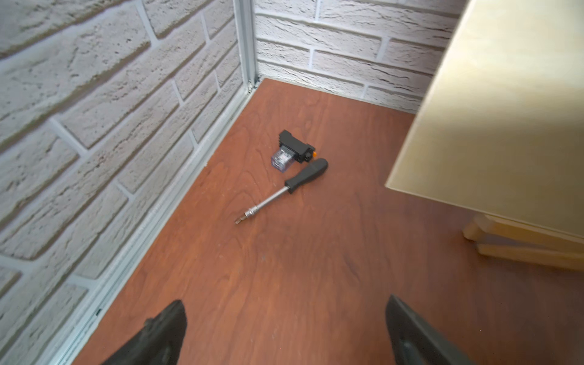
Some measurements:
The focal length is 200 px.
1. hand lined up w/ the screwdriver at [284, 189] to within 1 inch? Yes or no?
no
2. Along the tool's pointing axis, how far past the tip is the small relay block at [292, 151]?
around 11.8 inches
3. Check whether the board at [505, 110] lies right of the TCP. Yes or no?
yes
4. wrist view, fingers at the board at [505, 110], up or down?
up
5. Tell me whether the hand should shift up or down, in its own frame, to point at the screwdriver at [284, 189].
down
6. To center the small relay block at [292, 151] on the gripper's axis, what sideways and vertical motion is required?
right 0.4 inches; down 1.1 inches
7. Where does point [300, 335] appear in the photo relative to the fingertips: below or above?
below
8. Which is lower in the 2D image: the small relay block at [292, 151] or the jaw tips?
the jaw tips
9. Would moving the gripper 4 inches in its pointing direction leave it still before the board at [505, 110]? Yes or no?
yes
